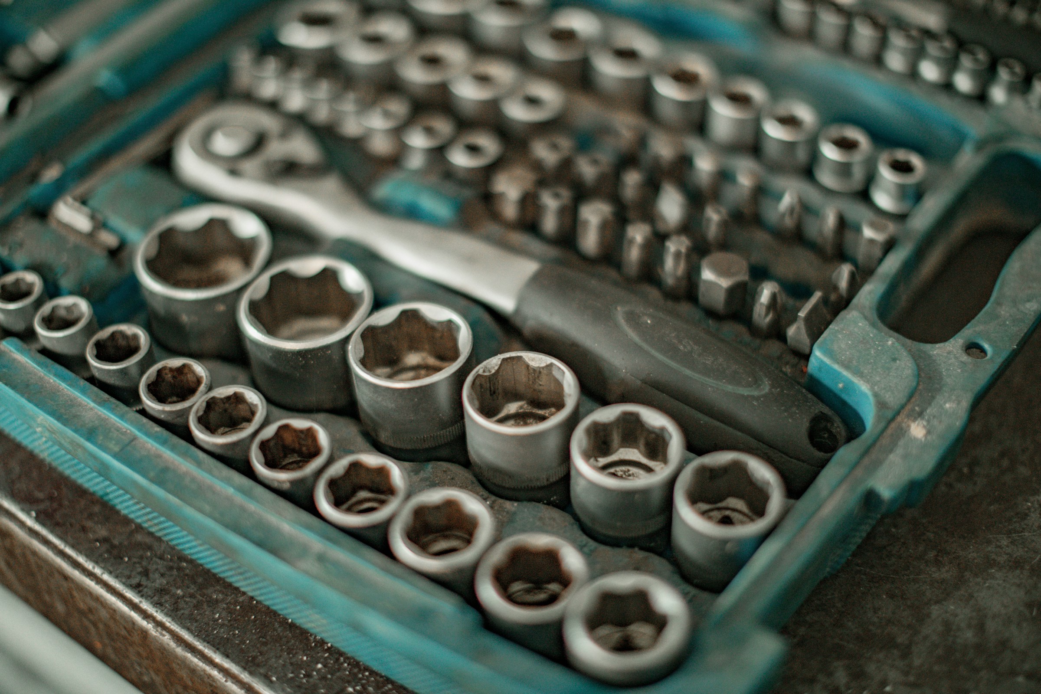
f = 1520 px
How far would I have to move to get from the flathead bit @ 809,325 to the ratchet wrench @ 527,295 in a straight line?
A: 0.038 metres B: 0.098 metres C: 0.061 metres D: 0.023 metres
C
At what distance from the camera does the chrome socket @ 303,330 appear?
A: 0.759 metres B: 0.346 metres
B
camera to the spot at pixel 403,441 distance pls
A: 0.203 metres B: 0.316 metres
B
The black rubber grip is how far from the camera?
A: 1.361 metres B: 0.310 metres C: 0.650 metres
B
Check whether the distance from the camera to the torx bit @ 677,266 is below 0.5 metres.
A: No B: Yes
B
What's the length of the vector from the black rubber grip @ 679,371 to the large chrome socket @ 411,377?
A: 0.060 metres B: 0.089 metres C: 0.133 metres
A
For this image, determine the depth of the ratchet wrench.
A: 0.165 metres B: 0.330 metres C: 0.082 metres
B
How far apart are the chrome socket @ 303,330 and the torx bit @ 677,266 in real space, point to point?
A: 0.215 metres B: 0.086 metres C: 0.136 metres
B
